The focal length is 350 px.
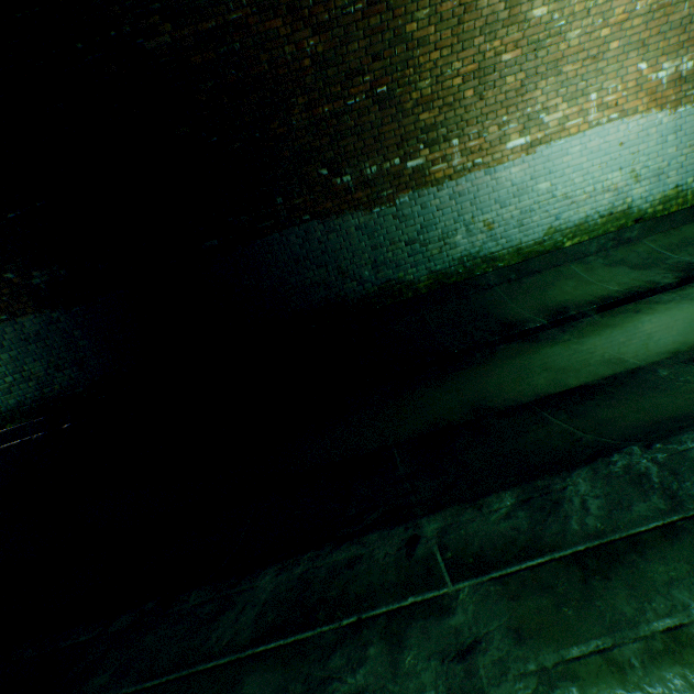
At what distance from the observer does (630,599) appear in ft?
4.03

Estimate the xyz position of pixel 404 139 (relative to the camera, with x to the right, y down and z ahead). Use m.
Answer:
(0.86, -3.11, 5.23)

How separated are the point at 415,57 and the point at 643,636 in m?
5.98

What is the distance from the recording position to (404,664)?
126cm

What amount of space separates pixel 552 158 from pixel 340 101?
11.3 feet

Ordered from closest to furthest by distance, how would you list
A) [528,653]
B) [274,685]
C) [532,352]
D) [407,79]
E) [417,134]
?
[528,653], [274,685], [532,352], [407,79], [417,134]

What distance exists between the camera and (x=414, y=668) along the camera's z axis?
4.06 feet

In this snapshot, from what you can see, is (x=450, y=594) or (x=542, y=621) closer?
(x=542, y=621)

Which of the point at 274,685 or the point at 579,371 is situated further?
the point at 579,371

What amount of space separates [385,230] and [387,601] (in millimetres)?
5113

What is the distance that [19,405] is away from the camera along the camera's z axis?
5.98m

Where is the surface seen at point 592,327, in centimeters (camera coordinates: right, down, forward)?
(309, -26, 442)

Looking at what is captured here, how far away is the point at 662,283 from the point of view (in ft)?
15.5

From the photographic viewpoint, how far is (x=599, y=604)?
124 cm

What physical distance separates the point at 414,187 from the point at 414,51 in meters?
1.66

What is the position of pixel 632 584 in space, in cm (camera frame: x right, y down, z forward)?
(103, 85, 127)

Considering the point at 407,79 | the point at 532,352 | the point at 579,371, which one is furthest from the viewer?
the point at 407,79

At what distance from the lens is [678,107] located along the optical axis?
17.9 feet

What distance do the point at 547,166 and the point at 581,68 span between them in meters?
1.32

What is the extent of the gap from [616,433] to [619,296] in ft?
11.2

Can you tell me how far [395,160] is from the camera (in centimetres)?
533

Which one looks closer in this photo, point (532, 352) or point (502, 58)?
point (532, 352)

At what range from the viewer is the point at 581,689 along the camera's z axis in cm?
106
